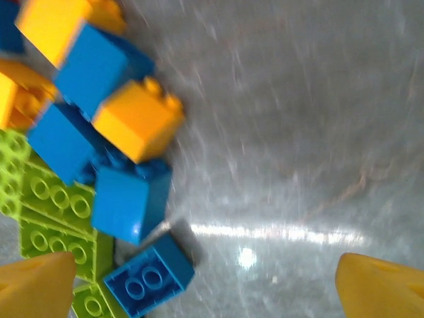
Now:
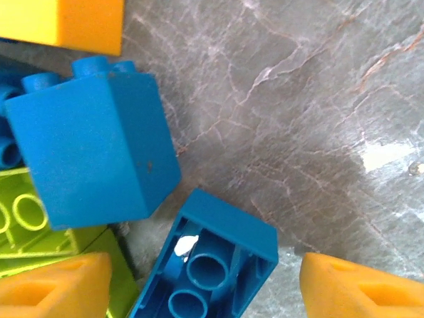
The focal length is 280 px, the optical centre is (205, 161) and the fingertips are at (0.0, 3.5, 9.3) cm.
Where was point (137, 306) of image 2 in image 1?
[110, 277]
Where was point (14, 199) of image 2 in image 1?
[76, 197]
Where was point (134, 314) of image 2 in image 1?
[107, 281]
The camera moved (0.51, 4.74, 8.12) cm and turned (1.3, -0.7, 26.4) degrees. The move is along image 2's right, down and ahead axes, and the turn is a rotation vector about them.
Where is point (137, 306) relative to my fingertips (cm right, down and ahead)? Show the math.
Same point in image 1: (110, 277)
Lens distortion: small
Without the rotation = (110, 277) rotated by (-1.3, 0.7, -26.4) degrees = (176, 314)
Parallax in x = 176 − 137 = 39 px
Pixels from centre = 176 − 205 = -29 px
Depth = (focal length × move right − pixels from centre × move ahead) ÷ parallax = (280 × 0.51 − (-29) × 8.12) ÷ 39 = (142.8 − (-235.48)) ÷ 39 = 378.28 ÷ 39 = 9.7 cm
Right of the camera = (x − centre x) × depth ÷ focal length = (137 − 205) × 9.7 ÷ 280 = -2.4 cm
Down from the camera = (y − centre y) × depth ÷ focal length = (306 − 161) × 9.7 ÷ 280 = 5.0 cm
From the fingertips = (right, down, depth) − fingertips = (-2.4, 5.0, 9.7) − (0.0, 3.5, 9.3) = (-2.4, 1.5, 0.4) cm
Between the fingers? maybe
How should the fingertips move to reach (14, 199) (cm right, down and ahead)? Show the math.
Same point in image 1: (76, 197)
Lens distortion: small
Without the rotation = (76, 197) rotated by (-1.3, 0.7, -26.4) degrees = (110, 256)
Parallax in x = 110 − 14 = 96 px
Pixels from centre = 110 − 205 = -95 px
Depth = (focal length × move right − pixels from centre × move ahead) ÷ parallax = (280 × 0.51 − (-95) × 8.12) ÷ 96 = (142.8 − (-771.4)) ÷ 96 = 914.2 ÷ 96 = 9.5 cm
Right of the camera = (x − centre x) × depth ÷ focal length = (14 − 205) × 9.5 ÷ 280 = -6.5 cm
Down from the camera = (y − centre y) × depth ÷ focal length = (199 − 161) × 9.5 ÷ 280 = 1.3 cm
From the fingertips = (right, down, depth) − fingertips = (-6.5, 1.3, 9.5) − (0.0, 3.5, 9.3) = (-6.5, -2.2, 0.2) cm
Between the fingers? no
